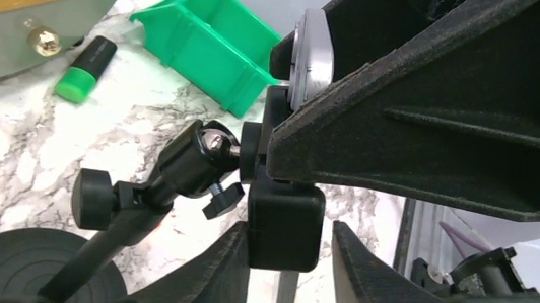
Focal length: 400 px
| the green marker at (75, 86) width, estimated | 3 cm |
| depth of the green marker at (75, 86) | 37 cm |
